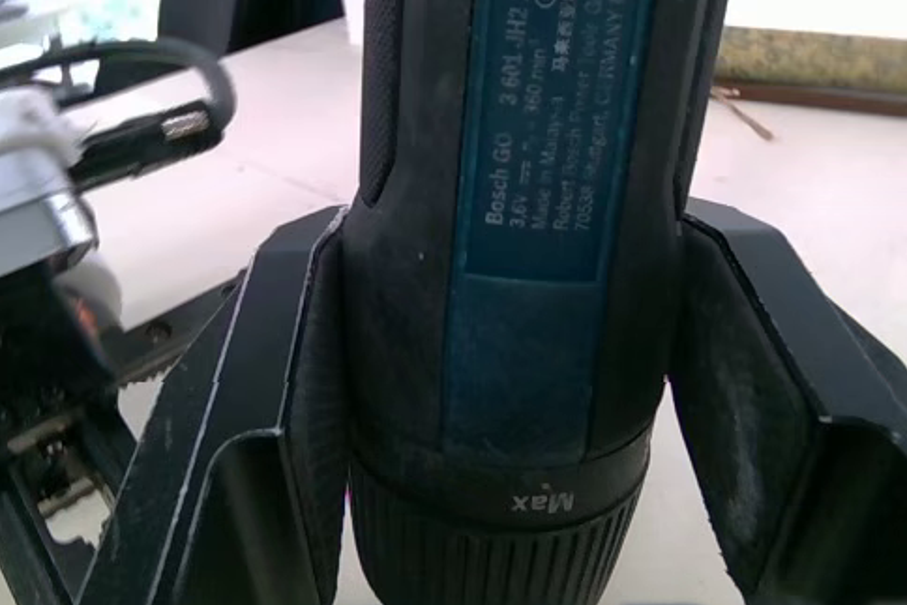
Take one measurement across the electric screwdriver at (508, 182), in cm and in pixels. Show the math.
Real size ≈ 3.2 cm
Endpoints: (361, 174), (685, 192)
Size in pixels = √((685 − 361)² + (192 − 174)²) = 324 px
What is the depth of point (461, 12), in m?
0.064
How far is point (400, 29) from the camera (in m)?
0.068
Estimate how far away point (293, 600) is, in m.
0.065
